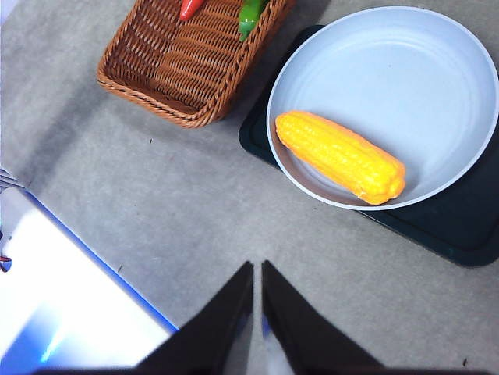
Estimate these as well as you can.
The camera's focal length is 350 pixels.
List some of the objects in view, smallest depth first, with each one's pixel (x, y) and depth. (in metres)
- yellow corn cob: [368, 171]; 0.284 m
- black tray: [460, 223]; 0.288 m
- light blue plate: [417, 83]; 0.335 m
- brown wicker basket: [188, 74]; 0.447 m

